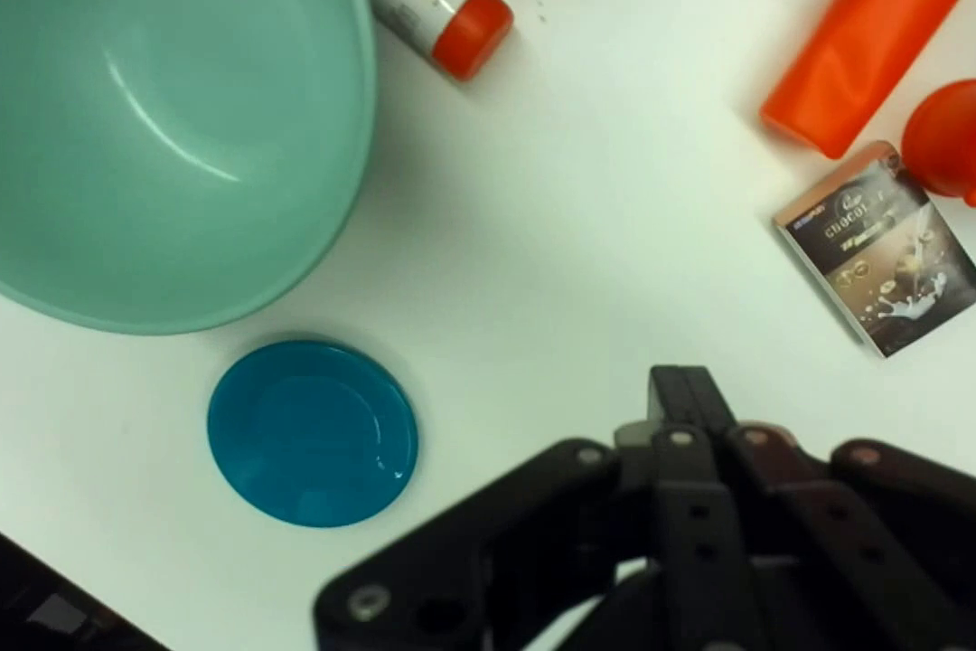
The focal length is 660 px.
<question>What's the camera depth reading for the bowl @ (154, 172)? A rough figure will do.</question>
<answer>27 centimeters</answer>
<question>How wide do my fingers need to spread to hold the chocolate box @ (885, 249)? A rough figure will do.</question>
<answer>5 centimeters</answer>
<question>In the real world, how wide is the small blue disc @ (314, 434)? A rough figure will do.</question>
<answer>10 centimeters</answer>
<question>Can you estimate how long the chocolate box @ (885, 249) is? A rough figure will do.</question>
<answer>8 centimeters</answer>
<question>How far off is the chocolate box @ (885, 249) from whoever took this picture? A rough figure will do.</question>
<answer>27 centimeters</answer>
